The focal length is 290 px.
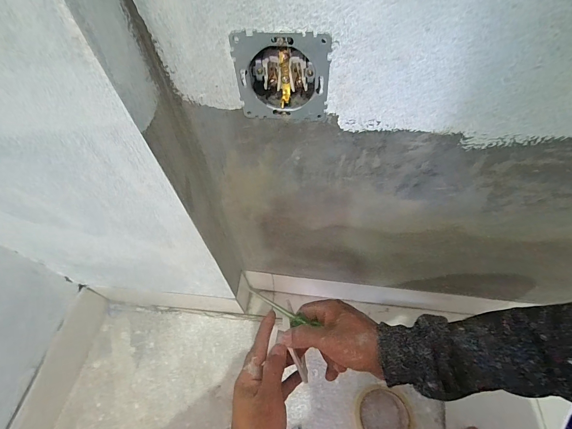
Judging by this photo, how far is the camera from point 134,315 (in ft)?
2.042

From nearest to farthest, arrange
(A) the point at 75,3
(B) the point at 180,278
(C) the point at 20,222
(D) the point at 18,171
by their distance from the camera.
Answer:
(A) the point at 75,3, (D) the point at 18,171, (C) the point at 20,222, (B) the point at 180,278

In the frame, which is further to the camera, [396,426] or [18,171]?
[396,426]

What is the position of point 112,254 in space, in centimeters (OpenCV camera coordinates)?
(-24.5, 5.6, 40.6)

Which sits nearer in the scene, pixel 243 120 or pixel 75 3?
pixel 75 3

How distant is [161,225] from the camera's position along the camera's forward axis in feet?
1.054

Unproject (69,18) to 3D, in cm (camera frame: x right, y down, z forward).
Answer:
(-10.9, -9.9, 14.5)

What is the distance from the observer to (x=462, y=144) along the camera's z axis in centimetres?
25.0

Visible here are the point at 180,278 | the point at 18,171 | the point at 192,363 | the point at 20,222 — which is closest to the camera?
the point at 18,171

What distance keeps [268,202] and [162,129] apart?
16.1 centimetres

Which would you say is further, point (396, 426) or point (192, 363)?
point (192, 363)

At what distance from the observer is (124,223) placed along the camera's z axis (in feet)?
1.070

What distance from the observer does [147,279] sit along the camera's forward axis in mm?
489

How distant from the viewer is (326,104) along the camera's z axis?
0.767ft

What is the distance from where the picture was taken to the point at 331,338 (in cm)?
29.5

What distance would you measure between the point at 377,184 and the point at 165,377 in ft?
1.771

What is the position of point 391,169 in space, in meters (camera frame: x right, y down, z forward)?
(0.105, -0.045, 0.288)

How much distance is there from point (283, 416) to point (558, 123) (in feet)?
1.154

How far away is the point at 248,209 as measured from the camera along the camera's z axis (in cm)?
38.4

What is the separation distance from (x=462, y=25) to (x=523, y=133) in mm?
113

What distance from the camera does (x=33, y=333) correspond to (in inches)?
17.97

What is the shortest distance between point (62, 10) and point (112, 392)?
63.7 cm

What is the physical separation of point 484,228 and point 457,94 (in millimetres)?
206
